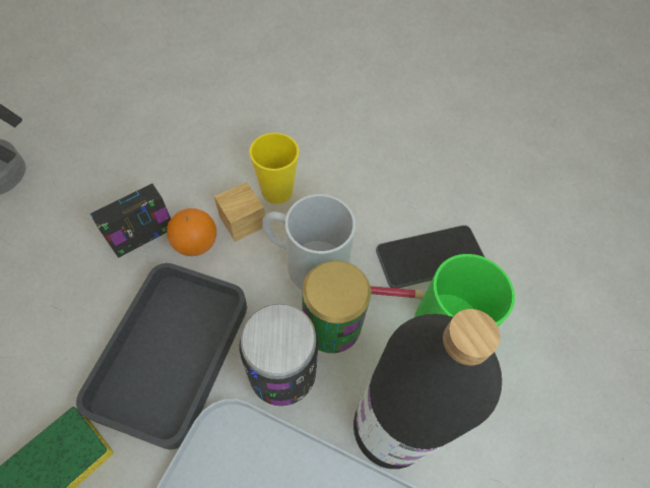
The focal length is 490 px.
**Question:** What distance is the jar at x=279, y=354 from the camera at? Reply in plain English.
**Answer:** 18.4 inches.

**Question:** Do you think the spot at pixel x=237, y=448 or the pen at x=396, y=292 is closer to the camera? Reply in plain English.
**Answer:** Going with the spot at pixel x=237, y=448.

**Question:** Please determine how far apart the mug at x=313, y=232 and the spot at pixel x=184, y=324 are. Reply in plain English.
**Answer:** Approximately 8.0 inches.

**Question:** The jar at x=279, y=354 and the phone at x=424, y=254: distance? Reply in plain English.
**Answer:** ~11.0 inches

